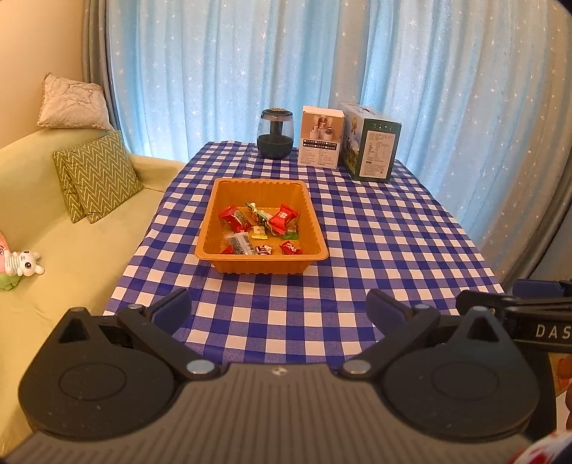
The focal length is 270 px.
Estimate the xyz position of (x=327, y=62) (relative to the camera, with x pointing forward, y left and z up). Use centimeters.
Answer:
(95.6, -20.3, 68.5)

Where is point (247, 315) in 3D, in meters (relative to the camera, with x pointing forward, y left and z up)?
(0.398, 0.049, -0.139)

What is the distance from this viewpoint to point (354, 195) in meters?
0.726

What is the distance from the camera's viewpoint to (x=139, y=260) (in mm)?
464

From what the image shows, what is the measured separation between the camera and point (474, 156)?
2.969 ft

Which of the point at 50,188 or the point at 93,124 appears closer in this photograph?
the point at 50,188

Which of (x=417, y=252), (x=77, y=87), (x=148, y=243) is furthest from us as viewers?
(x=77, y=87)

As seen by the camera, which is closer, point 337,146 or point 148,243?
point 148,243

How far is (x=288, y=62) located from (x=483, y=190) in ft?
3.475

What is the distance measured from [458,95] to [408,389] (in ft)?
3.865

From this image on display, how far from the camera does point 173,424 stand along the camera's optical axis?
39 millimetres

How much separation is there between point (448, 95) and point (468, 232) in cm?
71.9

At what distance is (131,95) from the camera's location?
122.4 cm

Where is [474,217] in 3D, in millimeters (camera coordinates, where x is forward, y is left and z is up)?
(1081, -980, 43)

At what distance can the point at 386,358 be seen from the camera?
0.061m

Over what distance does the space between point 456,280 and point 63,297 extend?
1.194 m

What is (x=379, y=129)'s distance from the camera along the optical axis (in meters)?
0.710

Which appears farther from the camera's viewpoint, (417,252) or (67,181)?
(67,181)

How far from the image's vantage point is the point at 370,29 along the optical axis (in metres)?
0.778

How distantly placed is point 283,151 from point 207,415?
2.933 feet

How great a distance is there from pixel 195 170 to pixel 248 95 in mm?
517

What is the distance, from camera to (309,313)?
1.348ft

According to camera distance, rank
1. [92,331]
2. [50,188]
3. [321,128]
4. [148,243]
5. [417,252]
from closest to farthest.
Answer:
1. [92,331]
2. [148,243]
3. [417,252]
4. [321,128]
5. [50,188]
